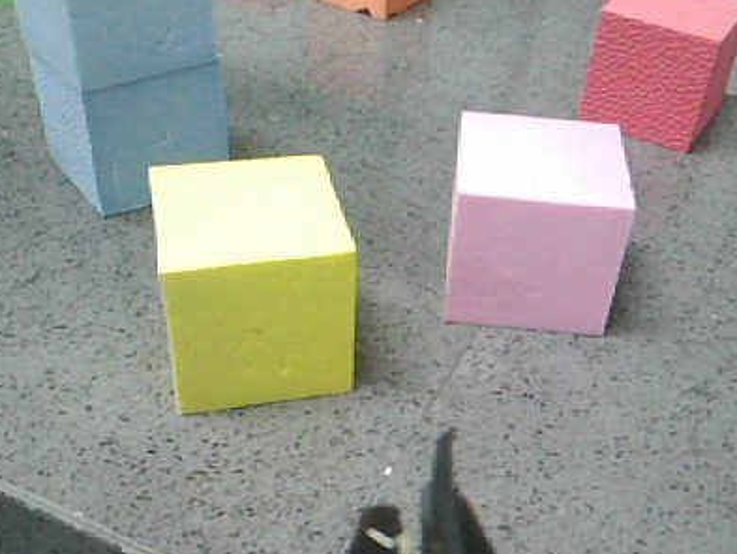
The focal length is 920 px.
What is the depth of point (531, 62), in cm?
54.4
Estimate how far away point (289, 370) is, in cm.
31.2
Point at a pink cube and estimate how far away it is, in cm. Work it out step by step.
Location: (542, 190)
Endpoints: (532, 327), (551, 119)
Apparent span = sqrt((551 - 532)**2 + (327 - 119)**2) = 209 px
Actual span ~ 8.1 cm
Distance from the camera = focal length * actual span / apparent span = 920 * 8.1 / 209 = 35.7 cm
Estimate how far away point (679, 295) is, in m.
0.38
